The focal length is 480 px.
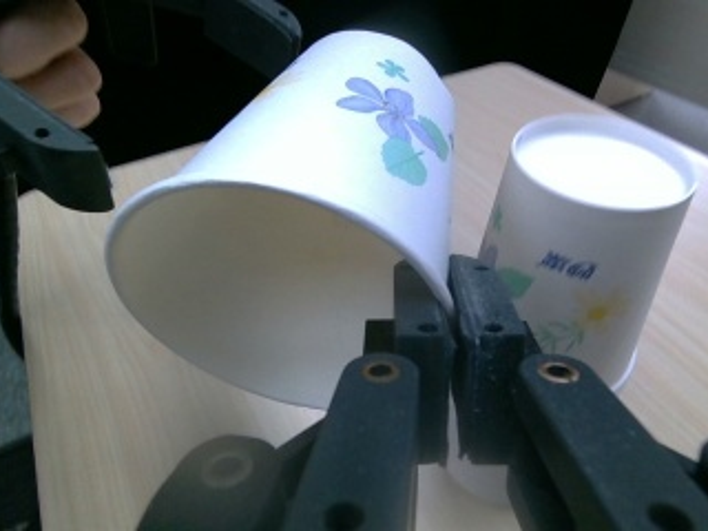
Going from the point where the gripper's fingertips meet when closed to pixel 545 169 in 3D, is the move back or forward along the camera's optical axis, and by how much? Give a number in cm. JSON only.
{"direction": "forward", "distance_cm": 2.2}

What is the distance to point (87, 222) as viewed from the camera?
427mm

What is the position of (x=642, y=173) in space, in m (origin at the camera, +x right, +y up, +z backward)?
(0.085, 0.027, -0.134)

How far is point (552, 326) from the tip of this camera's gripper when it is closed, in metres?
0.059

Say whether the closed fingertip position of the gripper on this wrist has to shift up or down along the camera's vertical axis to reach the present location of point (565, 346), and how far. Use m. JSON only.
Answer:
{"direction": "down", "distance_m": 0.020}

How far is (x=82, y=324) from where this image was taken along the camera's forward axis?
343 millimetres

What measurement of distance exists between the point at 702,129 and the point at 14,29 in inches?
69.23

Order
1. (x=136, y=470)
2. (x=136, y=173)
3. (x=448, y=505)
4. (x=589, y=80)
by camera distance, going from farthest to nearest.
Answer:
(x=589, y=80), (x=136, y=173), (x=136, y=470), (x=448, y=505)

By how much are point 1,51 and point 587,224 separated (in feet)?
0.650

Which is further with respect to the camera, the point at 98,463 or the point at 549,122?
the point at 98,463

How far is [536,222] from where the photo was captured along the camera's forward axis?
134 mm

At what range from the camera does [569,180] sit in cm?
13.0

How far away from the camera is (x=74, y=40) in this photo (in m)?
0.188

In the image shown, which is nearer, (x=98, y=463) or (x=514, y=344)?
(x=514, y=344)

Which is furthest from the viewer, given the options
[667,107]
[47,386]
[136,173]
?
[667,107]

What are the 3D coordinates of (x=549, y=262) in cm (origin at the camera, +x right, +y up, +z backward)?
(5.7, 0.1, -13.6)

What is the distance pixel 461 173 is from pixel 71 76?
33.0 cm

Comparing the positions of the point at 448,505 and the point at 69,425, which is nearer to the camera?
the point at 448,505

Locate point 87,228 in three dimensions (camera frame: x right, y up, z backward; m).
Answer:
(-0.221, 0.031, -0.420)

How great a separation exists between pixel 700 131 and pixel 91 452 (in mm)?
1755

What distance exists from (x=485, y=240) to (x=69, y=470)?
25.0 centimetres

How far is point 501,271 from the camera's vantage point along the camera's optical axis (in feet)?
0.502

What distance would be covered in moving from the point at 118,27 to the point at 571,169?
172 mm

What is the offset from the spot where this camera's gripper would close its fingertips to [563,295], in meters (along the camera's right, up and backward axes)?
(0.044, -0.003, -0.029)

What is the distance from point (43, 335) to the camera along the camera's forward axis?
0.338 m

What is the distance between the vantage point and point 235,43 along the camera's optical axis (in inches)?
6.97

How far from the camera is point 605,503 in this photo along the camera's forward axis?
0.143 ft
